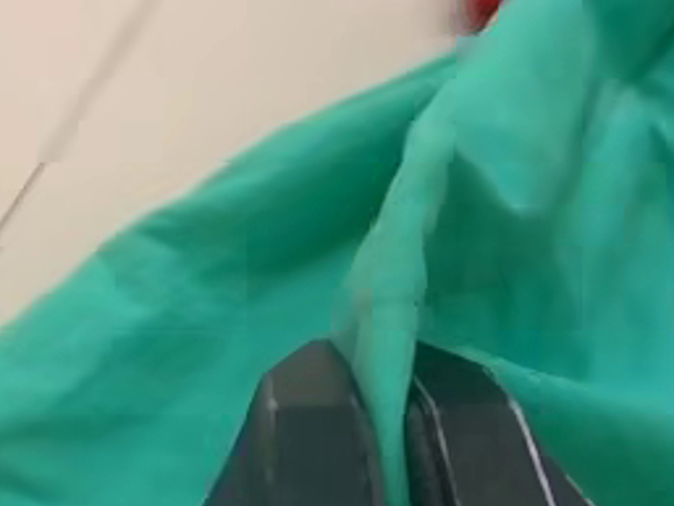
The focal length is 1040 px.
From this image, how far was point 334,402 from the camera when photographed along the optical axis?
0.239 ft

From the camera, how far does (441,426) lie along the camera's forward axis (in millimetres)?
72

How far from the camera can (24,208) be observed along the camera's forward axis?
34.7cm

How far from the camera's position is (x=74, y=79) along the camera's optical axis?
407 mm

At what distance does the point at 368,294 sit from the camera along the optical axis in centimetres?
9.0

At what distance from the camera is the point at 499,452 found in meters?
0.07

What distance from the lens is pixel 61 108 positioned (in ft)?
1.29

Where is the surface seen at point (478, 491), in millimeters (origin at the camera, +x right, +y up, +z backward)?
(9, -15, -67)

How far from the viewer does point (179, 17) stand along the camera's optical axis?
1.447 feet

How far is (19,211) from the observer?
34.6cm
